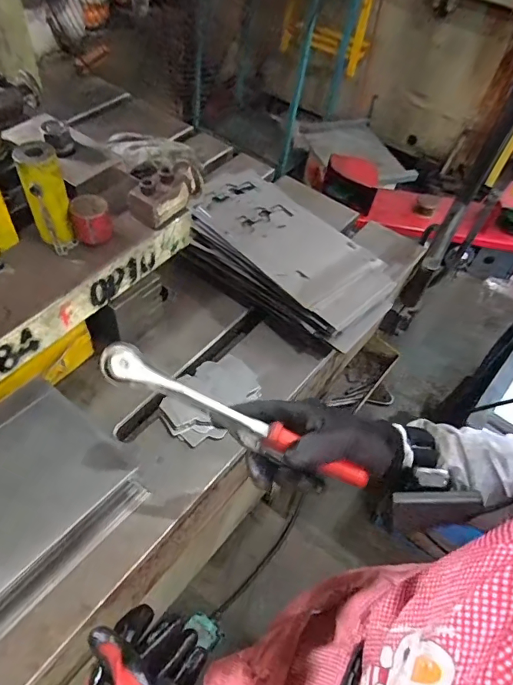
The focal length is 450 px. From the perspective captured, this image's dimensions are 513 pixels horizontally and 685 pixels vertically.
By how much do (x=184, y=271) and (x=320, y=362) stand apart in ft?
0.80

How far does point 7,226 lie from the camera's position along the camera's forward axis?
0.48m

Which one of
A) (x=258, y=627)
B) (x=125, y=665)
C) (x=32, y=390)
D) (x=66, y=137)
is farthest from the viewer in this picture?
(x=258, y=627)

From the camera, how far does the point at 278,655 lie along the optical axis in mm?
412

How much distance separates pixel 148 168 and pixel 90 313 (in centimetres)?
35.4

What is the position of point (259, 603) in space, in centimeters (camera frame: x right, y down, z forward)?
(0.4, 77.0, 125.2)

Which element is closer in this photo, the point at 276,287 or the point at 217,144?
the point at 276,287

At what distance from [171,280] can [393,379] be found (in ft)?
4.68

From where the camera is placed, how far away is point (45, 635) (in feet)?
1.23

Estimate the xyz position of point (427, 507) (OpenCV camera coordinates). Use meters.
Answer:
(0.128, 0.128, 0.343)

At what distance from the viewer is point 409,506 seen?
34.1 centimetres

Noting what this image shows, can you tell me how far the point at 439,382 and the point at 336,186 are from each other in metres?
1.06

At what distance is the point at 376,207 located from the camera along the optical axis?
4.108 feet

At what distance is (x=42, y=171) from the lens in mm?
443

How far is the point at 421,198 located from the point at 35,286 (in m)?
1.07

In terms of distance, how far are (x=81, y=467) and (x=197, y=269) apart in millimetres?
368

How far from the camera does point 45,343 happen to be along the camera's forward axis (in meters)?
0.47

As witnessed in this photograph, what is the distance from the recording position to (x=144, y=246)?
52.3 centimetres

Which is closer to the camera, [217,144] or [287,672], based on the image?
[287,672]

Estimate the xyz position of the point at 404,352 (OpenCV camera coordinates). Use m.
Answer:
(0.663, 0.067, 2.137)

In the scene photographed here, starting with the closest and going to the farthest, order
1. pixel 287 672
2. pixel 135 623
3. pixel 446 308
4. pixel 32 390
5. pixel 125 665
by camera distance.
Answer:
1. pixel 125 665
2. pixel 135 623
3. pixel 287 672
4. pixel 32 390
5. pixel 446 308

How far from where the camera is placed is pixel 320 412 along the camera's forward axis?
0.36 meters

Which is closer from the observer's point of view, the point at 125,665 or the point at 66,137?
the point at 125,665
